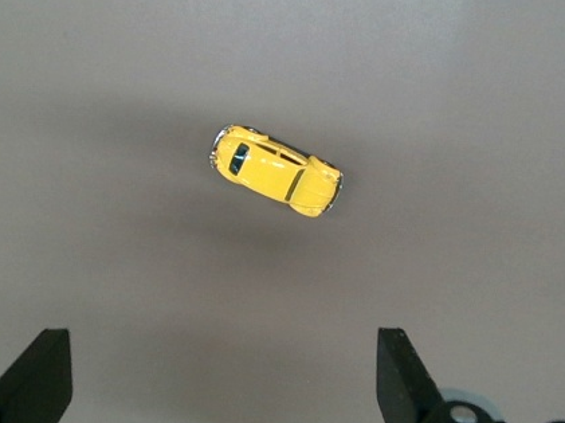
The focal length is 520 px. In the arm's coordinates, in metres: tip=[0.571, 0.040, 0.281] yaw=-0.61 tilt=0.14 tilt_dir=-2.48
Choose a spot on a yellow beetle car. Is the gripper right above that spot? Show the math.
Yellow beetle car: pixel (258, 163)
Where the gripper would land: (257, 152)
Error right in the picture ≈ 0.000 m
Error up in the picture ≈ -0.009 m
Picture right, in the arm's axes = (cos(yaw), sin(yaw)) = (cos(-0.61), sin(-0.61)) = (0.820, -0.573)
Picture up, in the arm's axes = (-sin(yaw), cos(yaw)) = (0.573, 0.820)
Move = error right × picture right + error up × picture up = 0.000 × (0.820, -0.573) + (-0.009) × (0.573, 0.820) = (-0.005, -0.007) m
Goal = tip + move = (0.571, 0.040) + (-0.005, -0.007) = (0.566, 0.033) m
Length of the move = √((-0.005)² + (-0.007)²) = 0.009 m
Lined up (within 0.02 m)? 0.009 < 0.02, so yes
